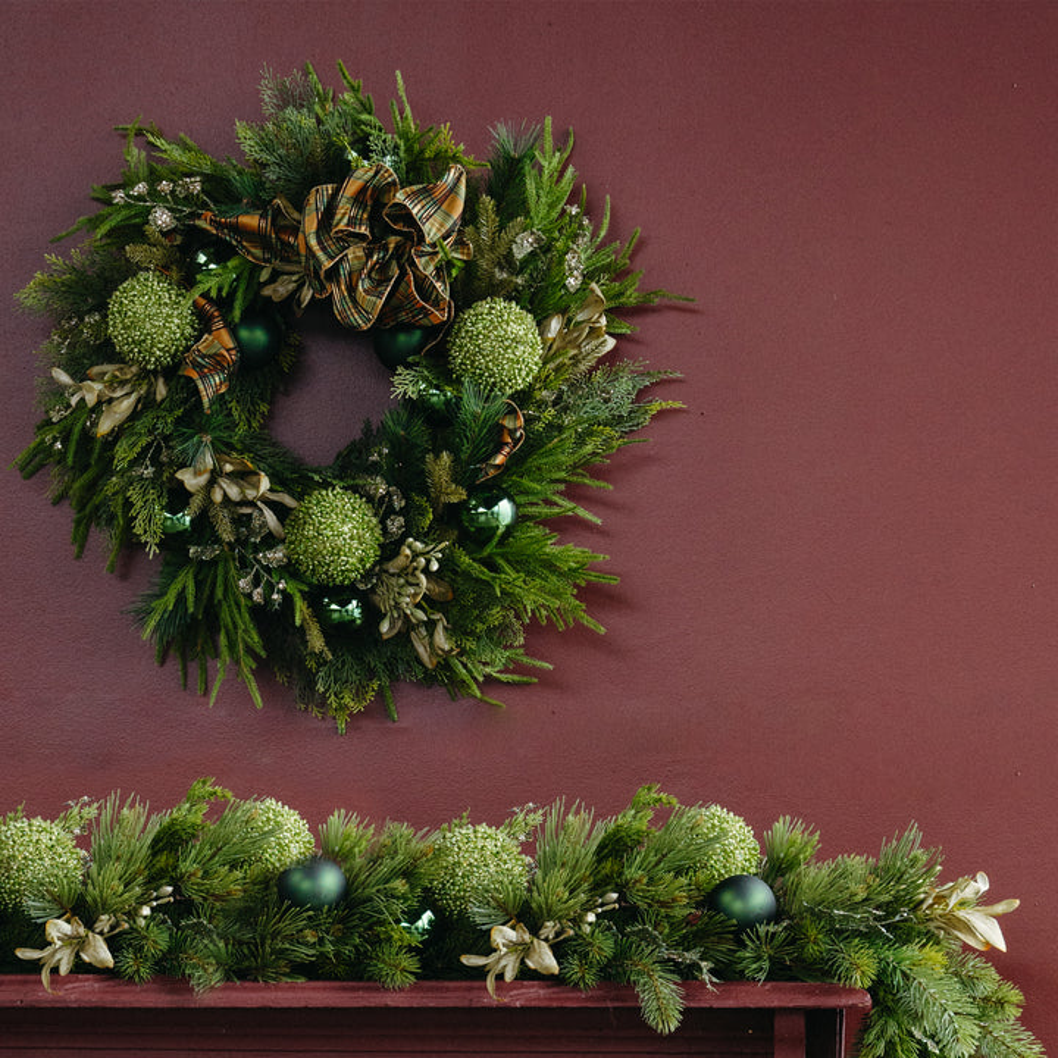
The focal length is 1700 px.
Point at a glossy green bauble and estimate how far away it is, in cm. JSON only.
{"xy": [313, 883], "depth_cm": 172.0}
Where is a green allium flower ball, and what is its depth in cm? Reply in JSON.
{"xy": [473, 866], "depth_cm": 179.1}
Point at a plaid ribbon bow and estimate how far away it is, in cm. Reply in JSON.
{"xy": [363, 246], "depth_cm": 194.6}
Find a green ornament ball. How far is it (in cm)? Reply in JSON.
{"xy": [152, 321], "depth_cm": 193.6}
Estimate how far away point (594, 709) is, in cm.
204.4
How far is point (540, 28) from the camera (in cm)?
213.3
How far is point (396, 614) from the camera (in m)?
1.945
